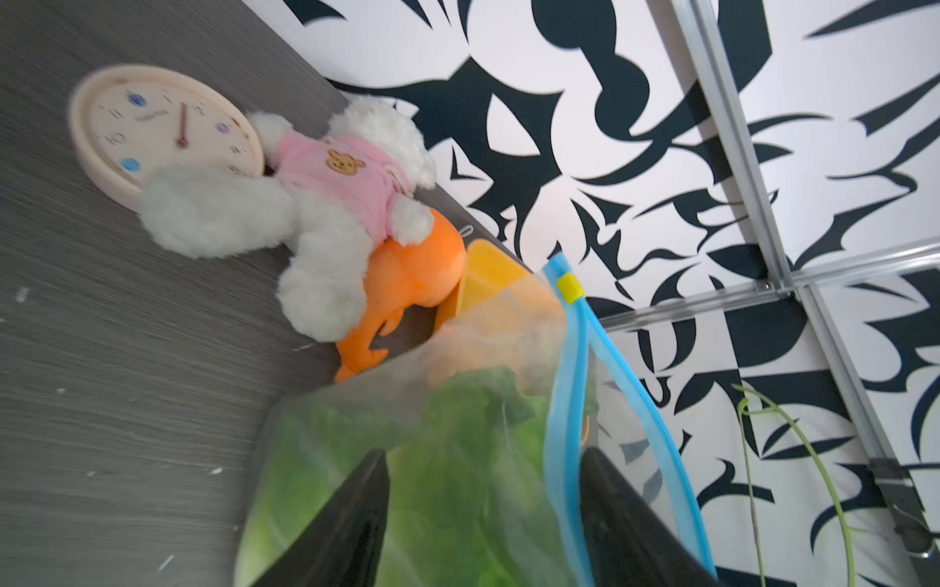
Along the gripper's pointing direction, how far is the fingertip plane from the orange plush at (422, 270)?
Approximately 291 mm
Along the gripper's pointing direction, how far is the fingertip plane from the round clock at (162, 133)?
Approximately 243 mm
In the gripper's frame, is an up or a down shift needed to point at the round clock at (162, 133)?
Up
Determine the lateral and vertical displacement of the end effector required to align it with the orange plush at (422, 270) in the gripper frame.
Left: 67 mm / down: 76 mm
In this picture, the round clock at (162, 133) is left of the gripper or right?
Left
